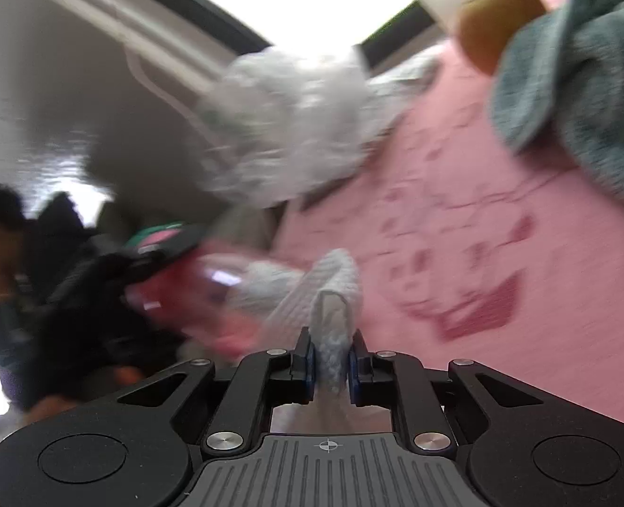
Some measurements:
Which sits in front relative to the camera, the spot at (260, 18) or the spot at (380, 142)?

The spot at (380, 142)

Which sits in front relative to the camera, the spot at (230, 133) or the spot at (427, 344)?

The spot at (427, 344)

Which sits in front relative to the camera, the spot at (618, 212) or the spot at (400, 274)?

The spot at (618, 212)

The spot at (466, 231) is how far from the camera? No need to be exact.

Roughly 18 centimetres

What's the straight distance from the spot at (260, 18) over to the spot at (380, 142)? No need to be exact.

Roughly 38 centimetres

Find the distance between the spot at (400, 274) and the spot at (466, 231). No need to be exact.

Roughly 5 centimetres

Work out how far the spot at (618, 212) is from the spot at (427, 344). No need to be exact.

Roughly 11 centimetres

